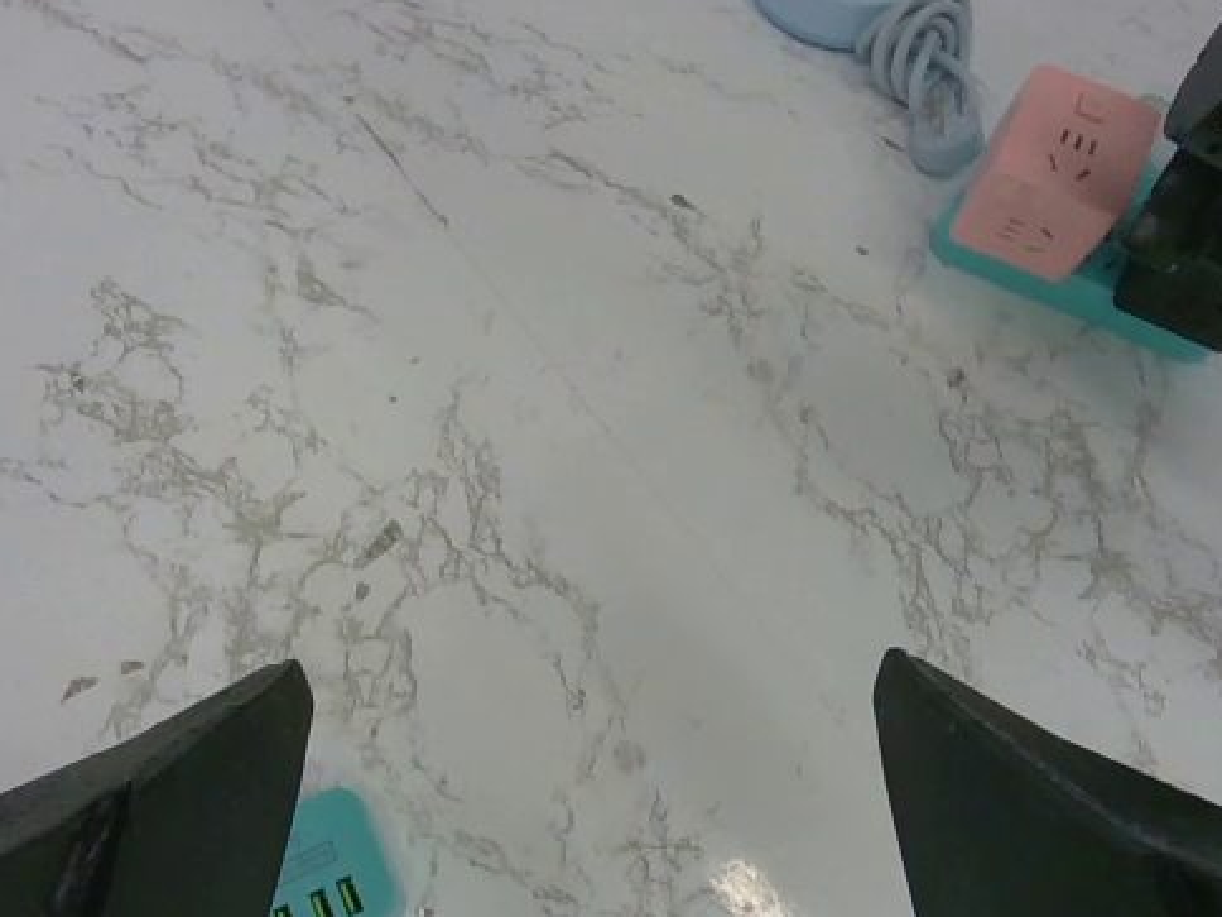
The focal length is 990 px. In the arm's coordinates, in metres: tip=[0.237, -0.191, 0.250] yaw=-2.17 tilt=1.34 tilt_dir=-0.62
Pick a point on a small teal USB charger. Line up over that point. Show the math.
Small teal USB charger: pixel (321, 887)
Spot straight below the gripper: (543, 903)
Gap right in the picture ≈ -0.074 m
Gap up in the picture ≈ 0.000 m
Picture right, in the arm's axes = (cos(yaw), sin(yaw)) = (cos(-2.17), sin(-2.17)) = (-0.564, -0.826)
Picture up, in the arm's axes = (-sin(yaw), cos(yaw)) = (0.826, -0.564)
Move = gap right × picture right + gap up × picture up = -0.074 × (-0.564, -0.826) + 0.000 × (0.826, -0.564) = (0.042, 0.061) m
Goal = tip + move = (0.237, -0.191) + (0.042, 0.061) = (0.279, -0.130) m
Length of the move = √(0.042² + 0.061²) = 0.074 m
Lined up to begin with (within 0.02 m)? 0.074 ≥ 0.02, so no
